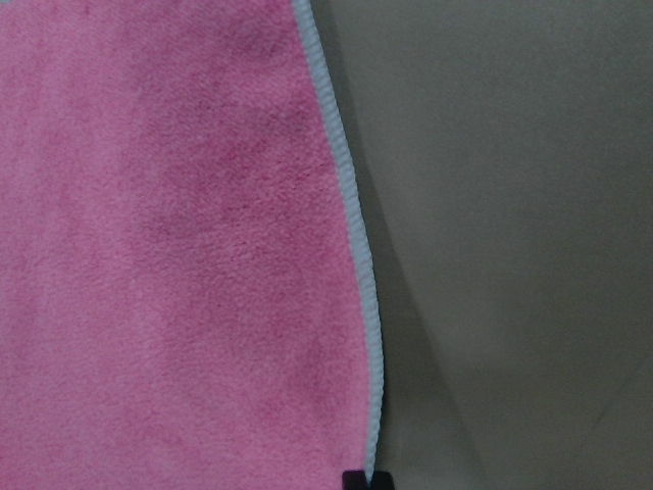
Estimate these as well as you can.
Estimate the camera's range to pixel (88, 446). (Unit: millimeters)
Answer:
212 mm
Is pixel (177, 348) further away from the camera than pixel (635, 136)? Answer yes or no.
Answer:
yes
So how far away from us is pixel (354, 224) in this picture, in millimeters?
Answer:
164 mm
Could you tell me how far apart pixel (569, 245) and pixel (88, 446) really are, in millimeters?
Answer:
215 mm
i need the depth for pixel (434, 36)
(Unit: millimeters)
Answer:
154 mm
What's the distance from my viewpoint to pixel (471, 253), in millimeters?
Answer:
155 mm
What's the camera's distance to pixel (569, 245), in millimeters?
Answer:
145 mm
